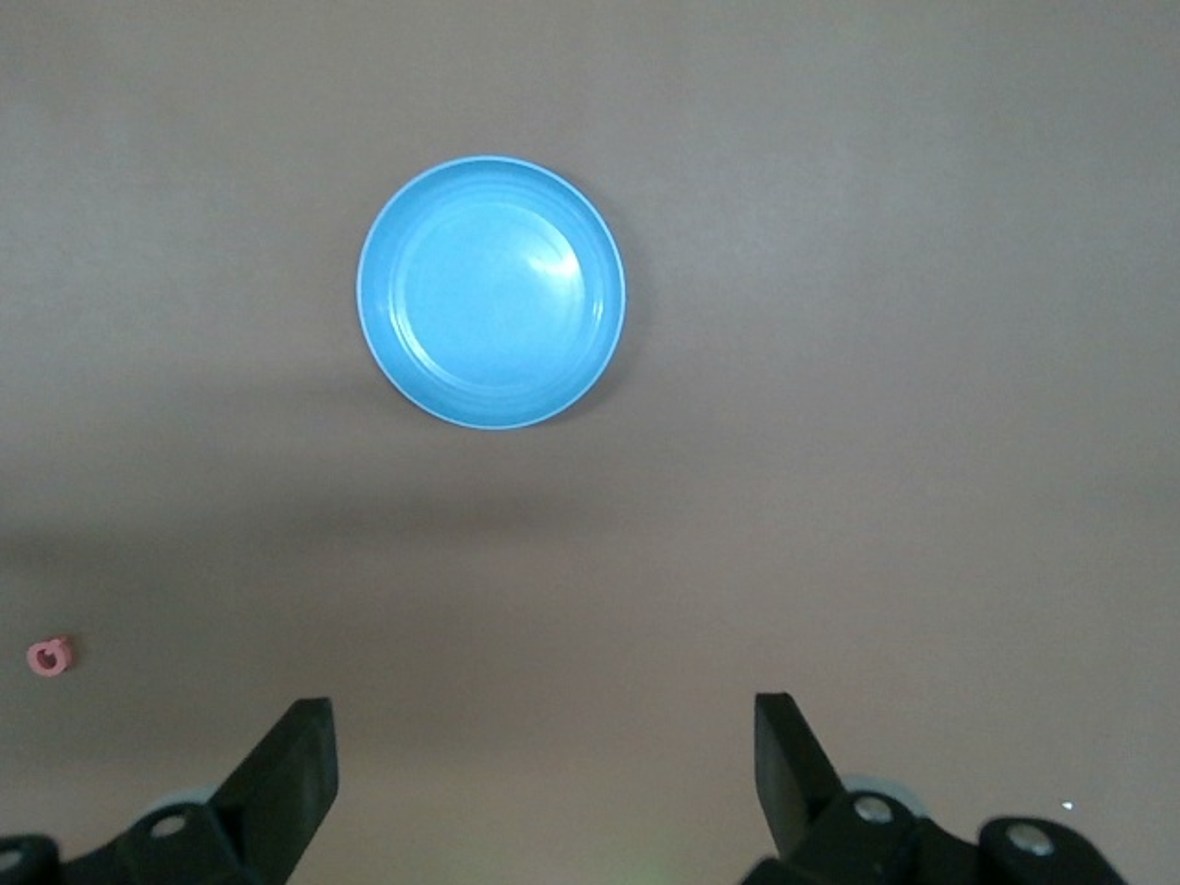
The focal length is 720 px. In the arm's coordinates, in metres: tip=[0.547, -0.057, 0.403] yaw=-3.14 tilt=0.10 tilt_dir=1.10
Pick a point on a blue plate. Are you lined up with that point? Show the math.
Blue plate: at (491, 292)
Going straight down, the gripper lands at: (598, 416)
Gap right in the picture: about -0.080 m
Gap up in the picture: about 0.096 m
Picture right, in the arm's axes = (cos(yaw), sin(yaw)) = (cos(-3.14), sin(-3.14)) = (-1.000, -0.002)
Picture up, in the arm's axes = (-sin(yaw), cos(yaw)) = (0.002, -1.000)
Move = gap right * picture right + gap up * picture up = -0.080 * (-1.000, -0.002) + 0.096 * (0.002, -1.000) = (0.080, -0.096) m
Target = tip + move = (0.547, -0.057) + (0.080, -0.096) = (0.627, -0.153) m
Distance to move = sqrt(0.080^2 + (-0.096)^2) = 0.125 m
Lined up (within 0.02 m)? 0.125 >= 0.02, so no
